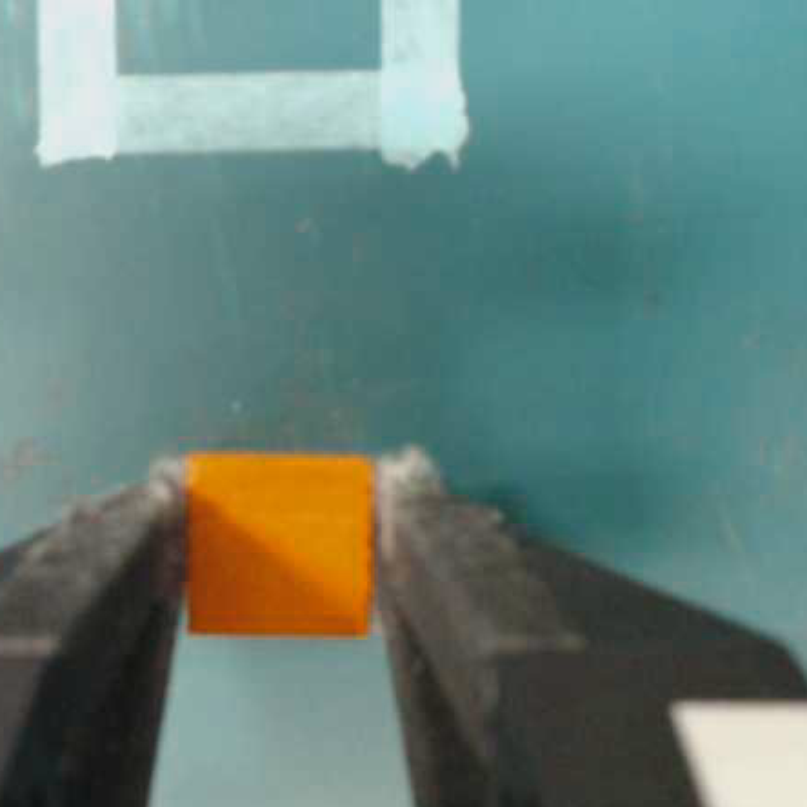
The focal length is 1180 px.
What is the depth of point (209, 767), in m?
0.186
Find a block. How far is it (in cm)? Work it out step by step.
Position in the image: (278, 544)
Endpoints: (279, 455), (279, 635)
Size in pixels = 635 − 455 = 180 px
True size ≈ 2.4 cm
Depth = focal length × true size / size in pixels = 1180 × 2.4 / 180 = 15.7 cm
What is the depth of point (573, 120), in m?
0.185
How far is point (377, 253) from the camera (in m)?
0.185
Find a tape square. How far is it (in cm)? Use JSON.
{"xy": [251, 113], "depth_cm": 18.5}
